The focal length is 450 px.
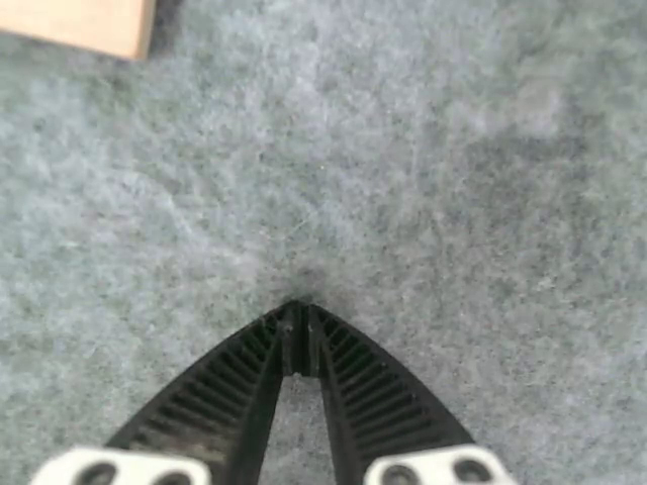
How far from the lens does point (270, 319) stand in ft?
0.36

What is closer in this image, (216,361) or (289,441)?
(216,361)

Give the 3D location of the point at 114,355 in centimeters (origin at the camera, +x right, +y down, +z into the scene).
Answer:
(-5.6, 2.9, 11.7)

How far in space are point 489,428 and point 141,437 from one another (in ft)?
0.32

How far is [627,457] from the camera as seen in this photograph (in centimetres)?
14.1

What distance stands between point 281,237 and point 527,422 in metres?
0.09

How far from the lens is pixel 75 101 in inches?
4.00

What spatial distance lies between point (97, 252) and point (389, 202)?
2.83 inches

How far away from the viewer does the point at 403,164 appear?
0.11 m

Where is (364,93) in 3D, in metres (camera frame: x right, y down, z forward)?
(0.007, -0.035, 0.108)

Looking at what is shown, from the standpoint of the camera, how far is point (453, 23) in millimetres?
106

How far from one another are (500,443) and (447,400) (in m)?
0.02

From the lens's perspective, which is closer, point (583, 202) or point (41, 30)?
point (41, 30)

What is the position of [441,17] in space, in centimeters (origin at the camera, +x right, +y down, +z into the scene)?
(2.5, -5.2, 10.5)

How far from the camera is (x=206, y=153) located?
0.11 metres

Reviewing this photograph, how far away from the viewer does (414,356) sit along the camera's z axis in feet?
0.41

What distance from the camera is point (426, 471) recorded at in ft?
0.23

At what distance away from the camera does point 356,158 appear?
11.1 centimetres

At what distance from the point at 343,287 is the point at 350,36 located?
0.06 metres

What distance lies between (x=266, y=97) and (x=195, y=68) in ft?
0.06

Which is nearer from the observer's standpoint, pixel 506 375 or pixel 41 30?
pixel 41 30
